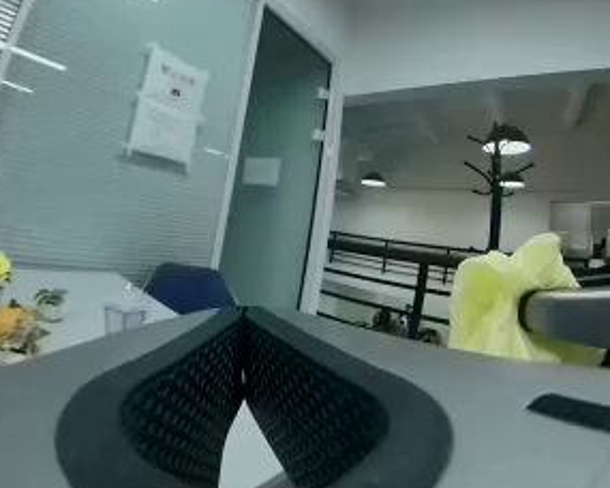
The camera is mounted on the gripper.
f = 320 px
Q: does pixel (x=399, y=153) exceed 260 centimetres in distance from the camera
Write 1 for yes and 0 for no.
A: 1
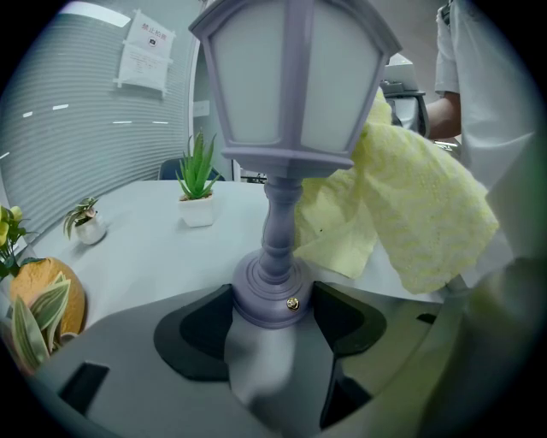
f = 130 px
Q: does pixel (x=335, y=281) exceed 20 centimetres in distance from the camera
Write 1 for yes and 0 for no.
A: 0
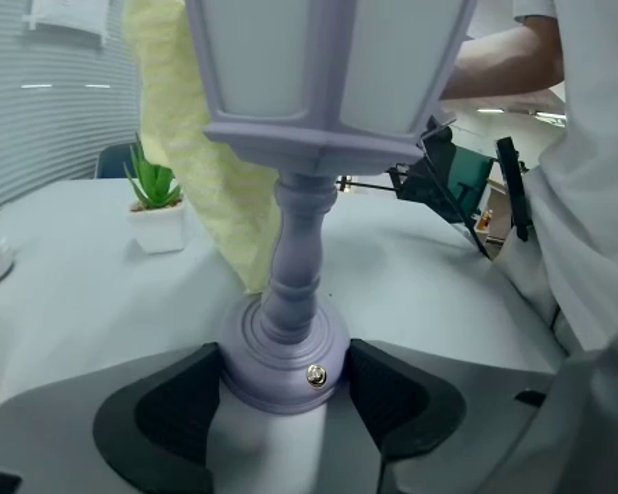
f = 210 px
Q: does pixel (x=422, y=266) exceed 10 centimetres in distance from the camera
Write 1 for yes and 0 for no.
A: 1
